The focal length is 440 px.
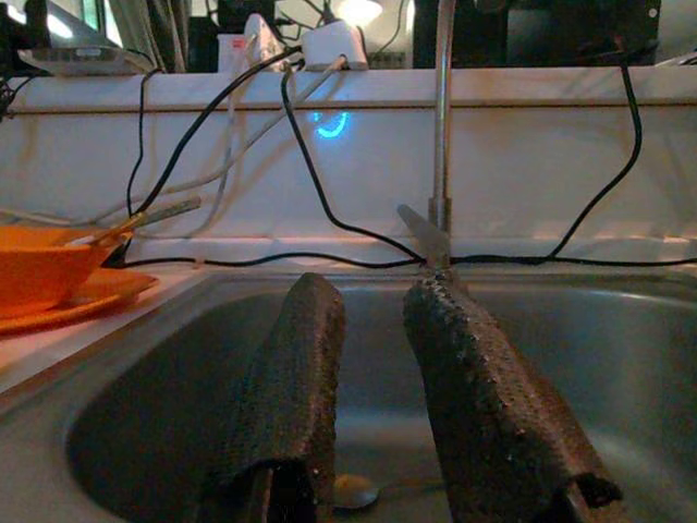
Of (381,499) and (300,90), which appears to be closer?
(381,499)

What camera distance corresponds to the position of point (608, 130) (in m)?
0.52

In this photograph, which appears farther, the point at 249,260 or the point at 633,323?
the point at 249,260

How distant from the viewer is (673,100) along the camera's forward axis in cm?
49.1

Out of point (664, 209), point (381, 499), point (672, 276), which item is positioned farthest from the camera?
point (664, 209)

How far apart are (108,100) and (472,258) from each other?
47.8 centimetres

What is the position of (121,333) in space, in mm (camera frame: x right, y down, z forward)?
(-162, 55, 312)

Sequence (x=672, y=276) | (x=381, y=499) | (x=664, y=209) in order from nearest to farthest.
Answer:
(x=381, y=499) → (x=672, y=276) → (x=664, y=209)

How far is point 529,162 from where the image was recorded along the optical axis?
0.53 metres

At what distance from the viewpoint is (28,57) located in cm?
47.3

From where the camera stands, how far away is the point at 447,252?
1.538 feet

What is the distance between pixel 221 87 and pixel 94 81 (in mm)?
154

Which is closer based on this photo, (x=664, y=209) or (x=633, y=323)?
(x=633, y=323)

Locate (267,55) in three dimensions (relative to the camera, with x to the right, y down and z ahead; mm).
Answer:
(-96, -245, 525)

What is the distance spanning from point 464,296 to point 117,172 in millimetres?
551

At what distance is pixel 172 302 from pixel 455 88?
37.9 cm

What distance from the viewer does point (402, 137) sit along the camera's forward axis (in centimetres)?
51.0

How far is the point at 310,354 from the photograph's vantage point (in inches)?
2.78

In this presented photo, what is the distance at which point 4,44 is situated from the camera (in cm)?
54.0

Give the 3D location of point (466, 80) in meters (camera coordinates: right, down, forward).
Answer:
(0.135, -0.200, 0.490)

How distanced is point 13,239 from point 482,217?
1.671 feet

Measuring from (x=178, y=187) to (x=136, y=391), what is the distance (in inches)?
12.08

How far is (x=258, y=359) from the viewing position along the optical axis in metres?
0.07
